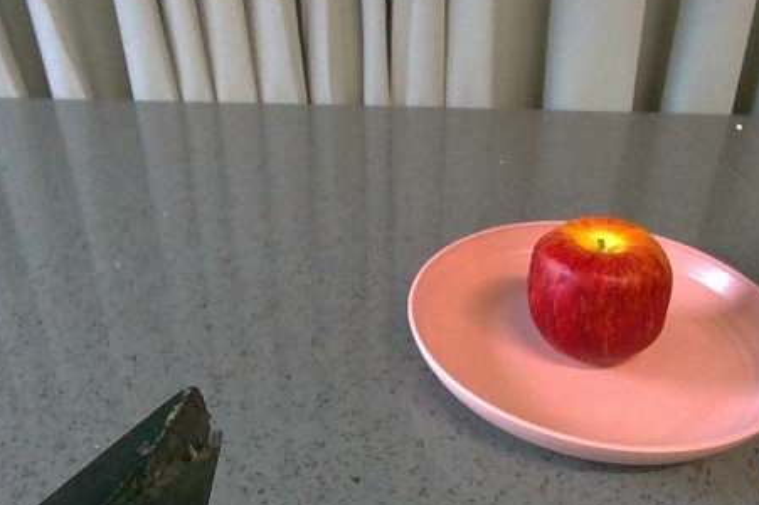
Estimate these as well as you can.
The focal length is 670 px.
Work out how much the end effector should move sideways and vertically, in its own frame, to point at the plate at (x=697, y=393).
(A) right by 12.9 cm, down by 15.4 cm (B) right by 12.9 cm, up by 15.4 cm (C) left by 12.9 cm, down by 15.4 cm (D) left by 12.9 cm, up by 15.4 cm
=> (A)
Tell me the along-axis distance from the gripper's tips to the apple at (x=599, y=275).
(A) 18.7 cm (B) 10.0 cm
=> (A)
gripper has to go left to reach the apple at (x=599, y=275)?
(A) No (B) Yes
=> (A)
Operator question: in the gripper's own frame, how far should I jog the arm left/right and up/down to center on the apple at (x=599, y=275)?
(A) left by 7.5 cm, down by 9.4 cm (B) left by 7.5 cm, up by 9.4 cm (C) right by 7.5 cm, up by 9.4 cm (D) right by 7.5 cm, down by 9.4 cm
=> (D)
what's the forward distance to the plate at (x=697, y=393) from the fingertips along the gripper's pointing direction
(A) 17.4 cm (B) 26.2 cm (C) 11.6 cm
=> (A)
